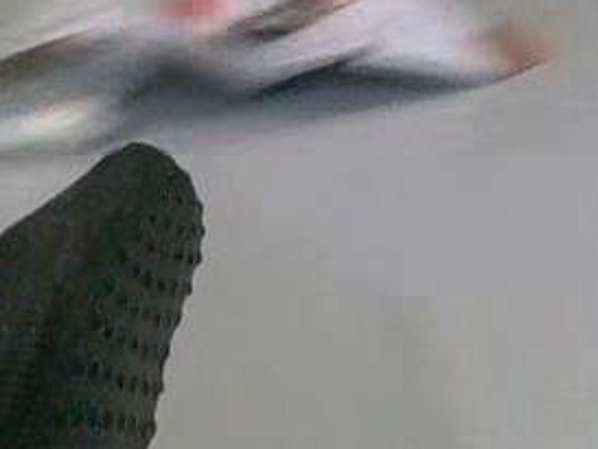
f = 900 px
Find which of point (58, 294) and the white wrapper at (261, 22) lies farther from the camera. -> white wrapper at (261, 22)
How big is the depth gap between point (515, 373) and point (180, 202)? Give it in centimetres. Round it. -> 12
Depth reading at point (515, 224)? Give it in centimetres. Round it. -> 27
